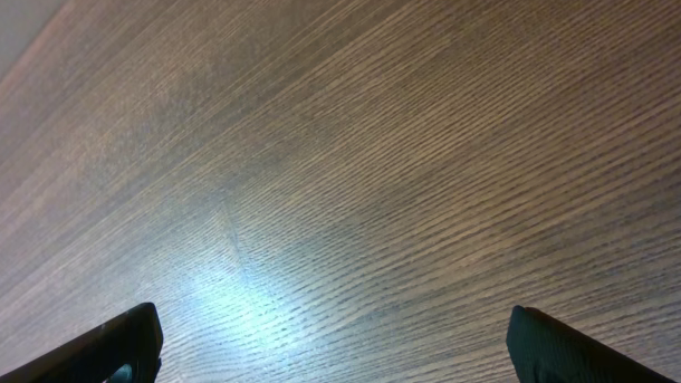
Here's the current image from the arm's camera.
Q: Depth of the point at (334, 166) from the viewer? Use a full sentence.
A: From the viewpoint of this photo, the point at (334, 166) is 203 millimeters away.
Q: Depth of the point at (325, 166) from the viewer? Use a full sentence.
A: From the viewpoint of this photo, the point at (325, 166) is 206 millimeters away.
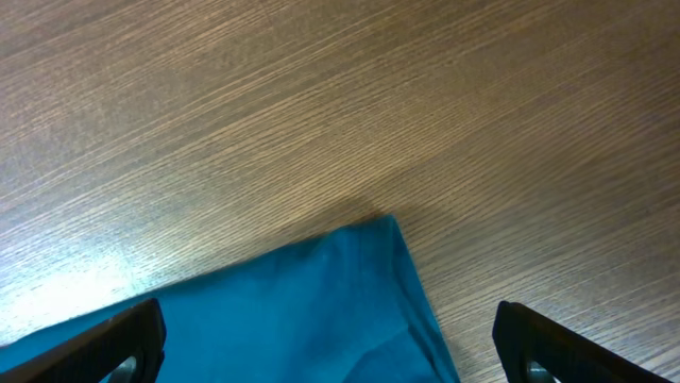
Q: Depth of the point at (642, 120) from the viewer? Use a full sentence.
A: From the viewpoint of this photo, the point at (642, 120) is 225 millimeters away.
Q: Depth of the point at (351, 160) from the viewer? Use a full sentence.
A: From the viewpoint of this photo, the point at (351, 160) is 237 millimeters away.
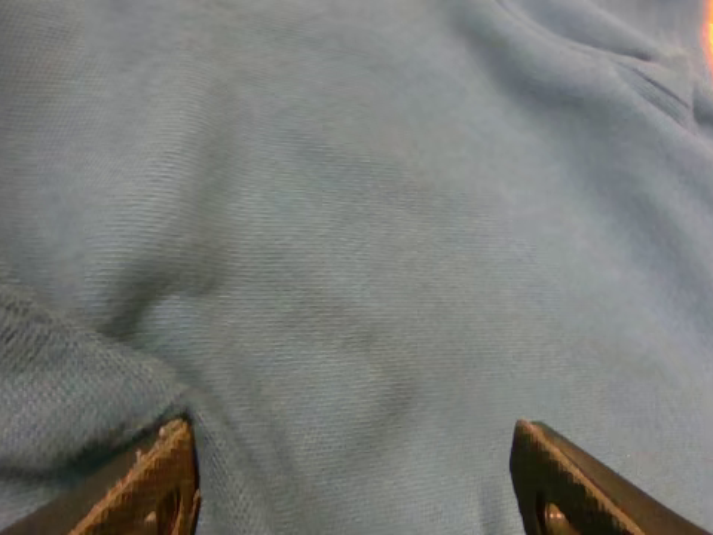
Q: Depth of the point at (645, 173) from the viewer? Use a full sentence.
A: From the viewpoint of this photo, the point at (645, 173) is 173 millimeters away.
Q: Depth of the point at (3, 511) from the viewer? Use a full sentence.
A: From the viewpoint of this photo, the point at (3, 511) is 89 millimeters away.
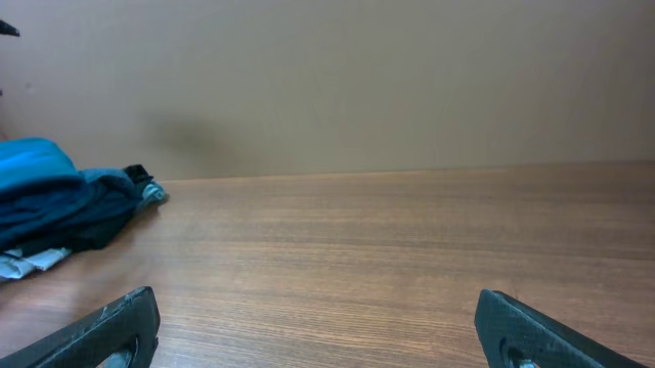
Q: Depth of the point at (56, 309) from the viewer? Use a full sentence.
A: From the viewpoint of this photo, the point at (56, 309) is 408 millimeters away.
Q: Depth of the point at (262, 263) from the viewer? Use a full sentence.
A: From the viewpoint of this photo, the point at (262, 263) is 428 millimeters away.
